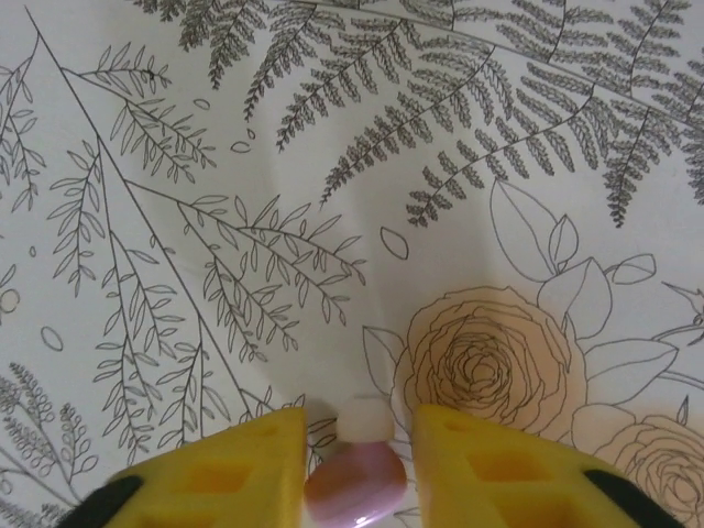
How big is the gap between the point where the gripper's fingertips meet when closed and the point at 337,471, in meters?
0.01

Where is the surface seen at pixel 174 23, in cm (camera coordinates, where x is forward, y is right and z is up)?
(11.7, -5.0, 6.6)

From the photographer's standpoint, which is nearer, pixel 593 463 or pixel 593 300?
pixel 593 463

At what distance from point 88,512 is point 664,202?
0.397 ft

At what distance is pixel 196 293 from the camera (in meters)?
0.11

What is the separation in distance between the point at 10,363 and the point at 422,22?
13.7 cm

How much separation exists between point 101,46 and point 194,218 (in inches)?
2.32

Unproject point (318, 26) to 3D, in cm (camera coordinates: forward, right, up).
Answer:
(11.2, -1.0, 6.2)

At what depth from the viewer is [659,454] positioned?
0.09 meters

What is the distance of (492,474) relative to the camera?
0.07 metres

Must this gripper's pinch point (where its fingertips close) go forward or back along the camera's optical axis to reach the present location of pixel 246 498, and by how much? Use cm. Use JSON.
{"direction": "back", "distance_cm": 3.5}

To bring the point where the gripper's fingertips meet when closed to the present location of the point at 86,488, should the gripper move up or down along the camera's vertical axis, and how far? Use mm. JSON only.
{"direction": "down", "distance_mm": 19}

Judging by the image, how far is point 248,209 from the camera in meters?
0.11

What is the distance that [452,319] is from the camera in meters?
0.10

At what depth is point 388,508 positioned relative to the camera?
0.08 metres

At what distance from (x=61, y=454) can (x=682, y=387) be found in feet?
0.47

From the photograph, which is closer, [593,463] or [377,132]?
[593,463]

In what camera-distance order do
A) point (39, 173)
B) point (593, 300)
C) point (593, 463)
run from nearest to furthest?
point (593, 463) → point (593, 300) → point (39, 173)

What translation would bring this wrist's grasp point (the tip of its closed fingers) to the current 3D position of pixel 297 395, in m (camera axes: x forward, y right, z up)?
(0.006, -0.015, 0.005)

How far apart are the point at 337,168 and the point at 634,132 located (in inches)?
2.74

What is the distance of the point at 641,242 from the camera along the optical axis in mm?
95

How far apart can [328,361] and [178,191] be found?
0.190ft

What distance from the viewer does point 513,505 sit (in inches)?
2.29

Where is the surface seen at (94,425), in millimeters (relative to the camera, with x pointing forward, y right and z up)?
(105, -64, -40)

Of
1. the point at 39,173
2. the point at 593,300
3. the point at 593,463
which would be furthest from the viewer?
the point at 39,173

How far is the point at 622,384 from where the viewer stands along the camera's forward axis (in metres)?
0.09
